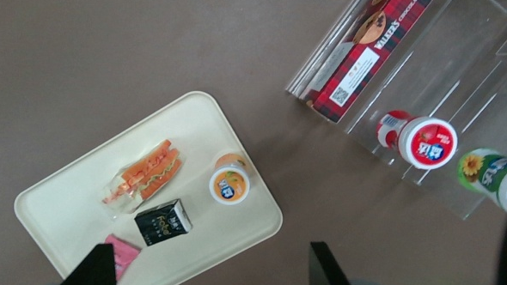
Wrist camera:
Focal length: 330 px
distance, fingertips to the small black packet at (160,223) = 38.7 cm
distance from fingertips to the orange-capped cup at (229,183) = 29.0 cm
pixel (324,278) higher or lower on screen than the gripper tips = lower
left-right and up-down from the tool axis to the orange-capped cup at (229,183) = left by 0.1 cm, down by 5.3 cm
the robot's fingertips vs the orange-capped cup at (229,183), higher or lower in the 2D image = lower
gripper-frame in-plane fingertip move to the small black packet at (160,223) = left by 11.0 cm, down by 13.5 cm
